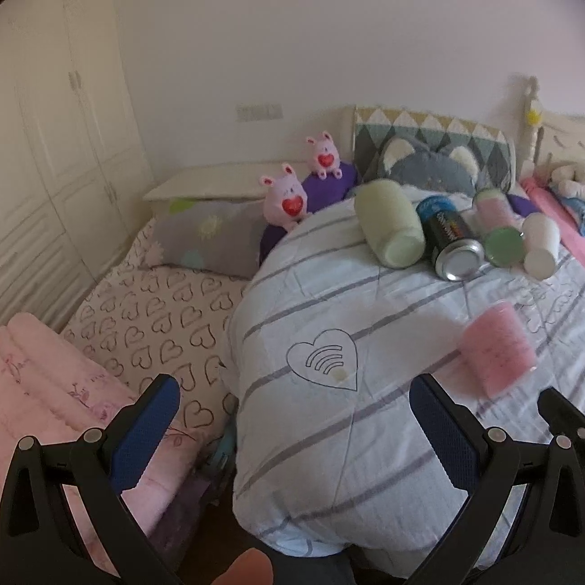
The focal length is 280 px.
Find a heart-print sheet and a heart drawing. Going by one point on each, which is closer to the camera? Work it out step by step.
Heart-print sheet: at (155, 324), depth ≈ 89.9 cm
Heart drawing: at (324, 360), depth ≈ 24.1 cm
Compare the depths: 24.1 < 89.9
Answer: heart drawing
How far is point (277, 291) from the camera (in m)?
0.31
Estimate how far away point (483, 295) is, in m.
0.27
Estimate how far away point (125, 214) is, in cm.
159.4
